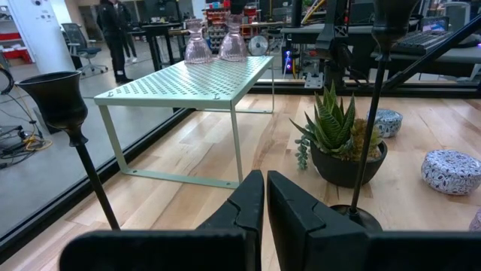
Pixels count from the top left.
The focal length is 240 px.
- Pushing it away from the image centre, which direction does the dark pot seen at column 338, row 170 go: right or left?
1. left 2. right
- 2
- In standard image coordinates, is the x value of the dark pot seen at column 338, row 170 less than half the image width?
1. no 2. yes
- 1
